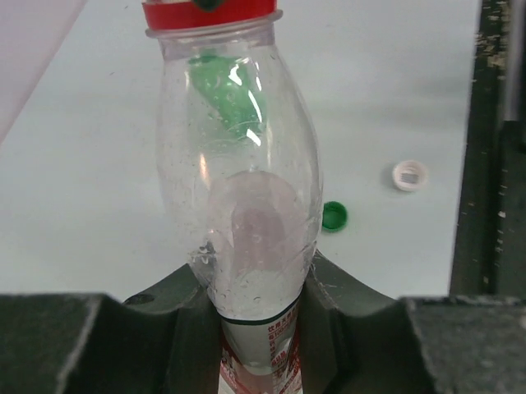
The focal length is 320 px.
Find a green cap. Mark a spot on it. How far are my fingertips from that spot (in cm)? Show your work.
Where the fingertips would meet: pixel (261, 237), depth: about 14.9 cm
Green cap: pixel (334, 216), depth: about 32.5 cm
Forward = object depth - fingertip depth = 32.5 - 14.9 = 17.6 cm
Right of the fingertips: about 7.1 cm
Down from the fingertips: about -0.1 cm
Distance = sqrt(forward^2 + right^2 + down^2) = sqrt(17.6^2 + 7.1^2 + (-0.1)^2) = 19.0 cm
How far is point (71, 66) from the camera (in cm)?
57.4
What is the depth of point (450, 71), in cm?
35.4
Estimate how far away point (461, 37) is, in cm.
36.7
